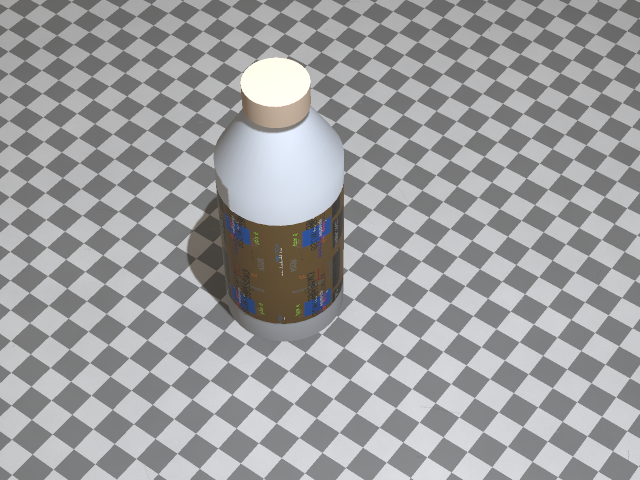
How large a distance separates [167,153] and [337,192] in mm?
173

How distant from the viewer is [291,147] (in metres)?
0.622

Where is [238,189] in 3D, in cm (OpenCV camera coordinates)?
(-3.6, -2.2, 63.3)

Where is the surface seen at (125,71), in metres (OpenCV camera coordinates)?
(-0.113, -0.098, 0.834)

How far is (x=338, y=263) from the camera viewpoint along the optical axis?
69.1 cm

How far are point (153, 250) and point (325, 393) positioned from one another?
127mm

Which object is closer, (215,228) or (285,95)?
(285,95)

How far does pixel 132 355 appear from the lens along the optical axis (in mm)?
707

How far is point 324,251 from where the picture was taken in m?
0.669

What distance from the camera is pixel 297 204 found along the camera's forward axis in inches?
24.91

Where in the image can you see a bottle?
(281, 206)

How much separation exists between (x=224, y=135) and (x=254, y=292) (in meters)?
0.084

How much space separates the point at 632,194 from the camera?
2.528 feet

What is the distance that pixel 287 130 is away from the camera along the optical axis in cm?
61.9

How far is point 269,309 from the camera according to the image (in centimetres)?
69.2

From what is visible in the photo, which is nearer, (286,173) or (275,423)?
(286,173)

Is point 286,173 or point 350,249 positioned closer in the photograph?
point 286,173

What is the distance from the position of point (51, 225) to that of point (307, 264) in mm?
166
